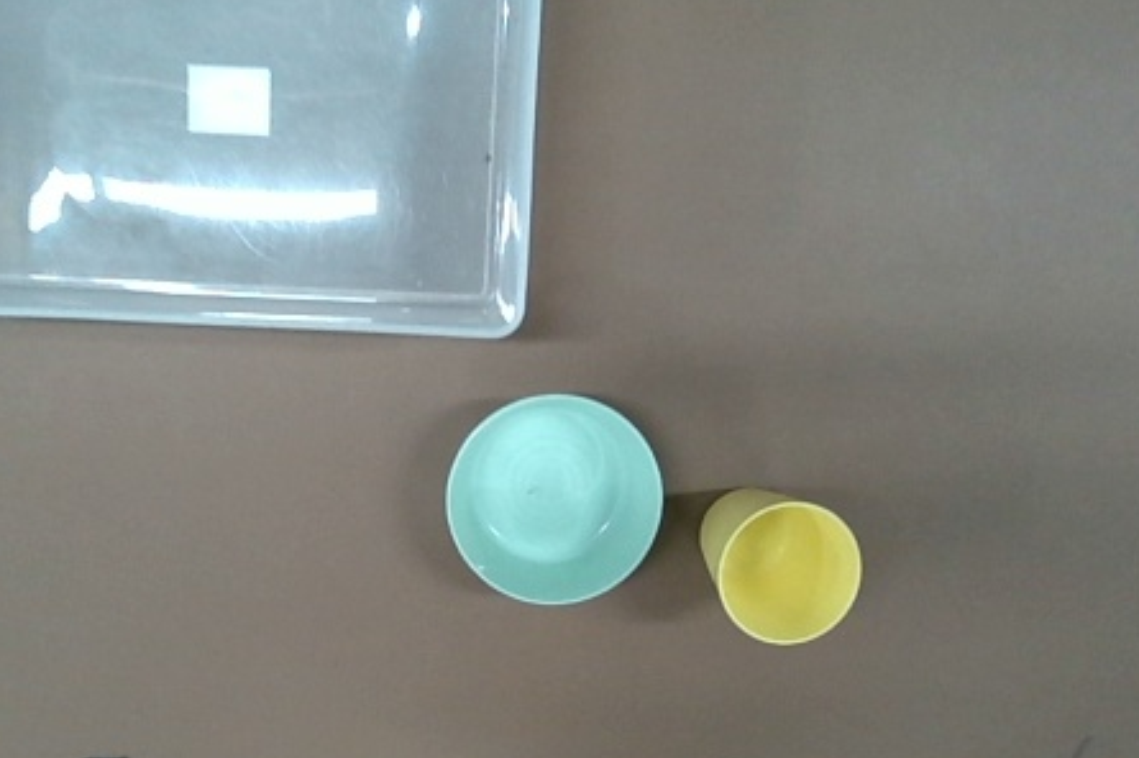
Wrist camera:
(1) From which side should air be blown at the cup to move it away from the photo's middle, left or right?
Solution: left
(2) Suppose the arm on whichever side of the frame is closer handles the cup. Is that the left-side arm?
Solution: no
